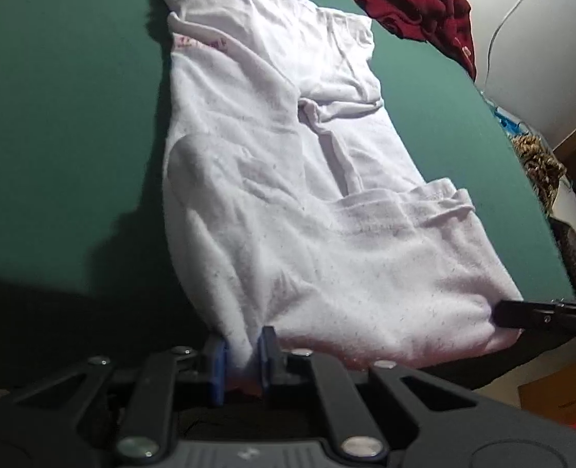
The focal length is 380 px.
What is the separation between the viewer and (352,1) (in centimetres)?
61.3

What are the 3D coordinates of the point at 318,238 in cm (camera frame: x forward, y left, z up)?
(20.8, -1.6, -0.2)

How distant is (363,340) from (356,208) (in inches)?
3.74

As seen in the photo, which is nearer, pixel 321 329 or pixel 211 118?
pixel 321 329

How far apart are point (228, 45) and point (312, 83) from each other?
86 millimetres

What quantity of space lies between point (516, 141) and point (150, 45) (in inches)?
32.81

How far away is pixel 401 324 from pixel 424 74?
0.486 meters

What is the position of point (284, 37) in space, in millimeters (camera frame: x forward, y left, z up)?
(361, -1, 203)

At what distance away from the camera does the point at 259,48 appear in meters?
0.317

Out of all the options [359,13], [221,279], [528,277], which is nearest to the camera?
[221,279]

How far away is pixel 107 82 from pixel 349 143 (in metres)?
0.203

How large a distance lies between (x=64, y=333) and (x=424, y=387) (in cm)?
18.4

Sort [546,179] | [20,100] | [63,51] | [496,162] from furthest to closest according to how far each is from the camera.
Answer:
[546,179], [496,162], [63,51], [20,100]

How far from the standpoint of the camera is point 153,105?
0.263 metres

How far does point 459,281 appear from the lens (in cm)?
23.8

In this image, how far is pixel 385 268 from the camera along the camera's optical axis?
21.9cm

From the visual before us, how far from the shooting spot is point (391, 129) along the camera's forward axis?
370 millimetres

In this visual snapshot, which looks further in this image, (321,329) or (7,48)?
(7,48)

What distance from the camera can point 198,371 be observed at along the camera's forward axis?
10.1cm

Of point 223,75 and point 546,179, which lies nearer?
point 223,75

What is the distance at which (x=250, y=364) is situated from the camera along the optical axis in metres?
0.141

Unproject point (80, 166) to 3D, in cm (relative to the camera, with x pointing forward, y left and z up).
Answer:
(21.0, 12.7, 4.3)

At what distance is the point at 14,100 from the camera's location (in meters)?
0.212
